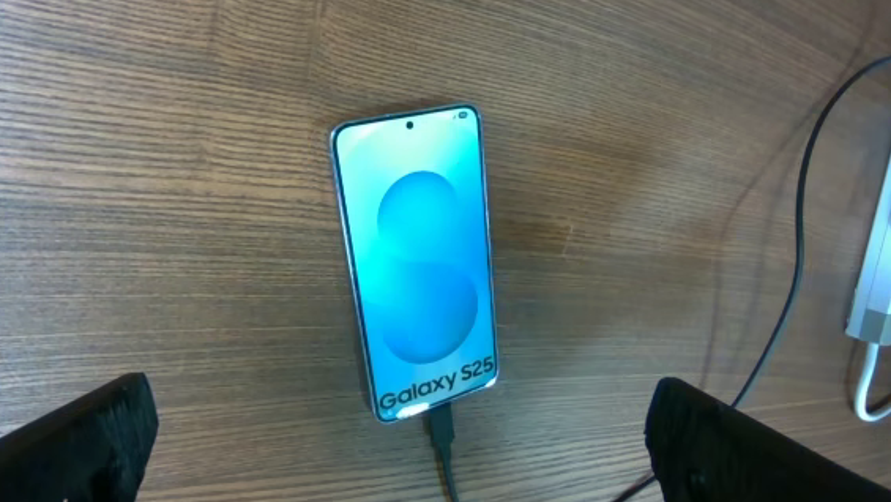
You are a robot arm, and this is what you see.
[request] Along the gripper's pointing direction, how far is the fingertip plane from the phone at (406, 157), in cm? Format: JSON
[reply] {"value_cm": 14.0}
